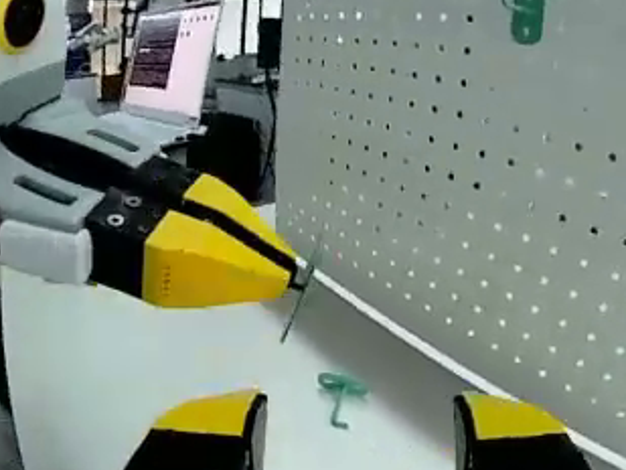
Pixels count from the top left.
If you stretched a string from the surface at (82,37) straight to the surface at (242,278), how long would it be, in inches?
191.1in
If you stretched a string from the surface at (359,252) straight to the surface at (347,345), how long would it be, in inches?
4.0in
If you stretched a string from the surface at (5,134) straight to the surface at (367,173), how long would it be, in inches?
13.3in
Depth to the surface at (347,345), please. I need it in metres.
0.417m
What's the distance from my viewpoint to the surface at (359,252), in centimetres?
45.6cm
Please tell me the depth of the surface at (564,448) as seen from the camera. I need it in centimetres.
7.1cm
